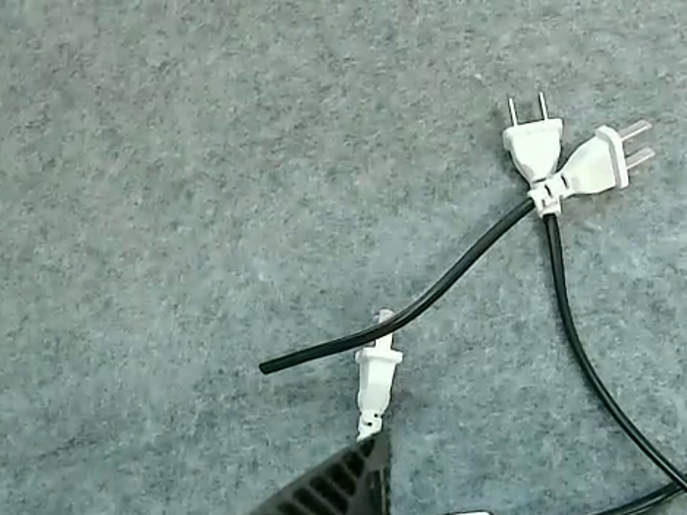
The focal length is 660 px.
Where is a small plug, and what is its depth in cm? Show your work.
Pixel: (533, 143)
Edges: (504, 138), (560, 138)
Size in pixels = 560 - 504 = 56 px
Actual size: about 2.2 cm
Distance = focal length * actual size / size in pixels = 660 * 2.2 / 56 = 25.9 cm
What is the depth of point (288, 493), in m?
0.107
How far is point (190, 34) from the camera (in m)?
0.317
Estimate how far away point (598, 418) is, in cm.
24.2
